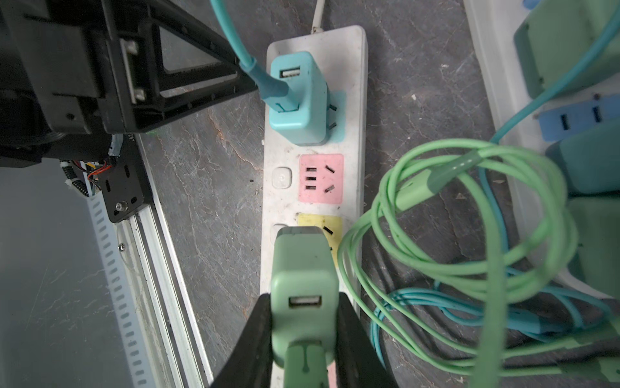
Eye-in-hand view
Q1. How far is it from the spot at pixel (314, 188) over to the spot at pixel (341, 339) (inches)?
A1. About 3.8in

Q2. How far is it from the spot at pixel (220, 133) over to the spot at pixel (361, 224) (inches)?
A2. About 6.8in

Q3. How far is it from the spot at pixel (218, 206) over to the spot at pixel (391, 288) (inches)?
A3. About 7.0in

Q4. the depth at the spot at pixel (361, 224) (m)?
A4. About 0.136m

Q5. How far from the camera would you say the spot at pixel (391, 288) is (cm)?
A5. About 17.2cm

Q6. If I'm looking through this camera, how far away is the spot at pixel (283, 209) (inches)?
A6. About 6.7in

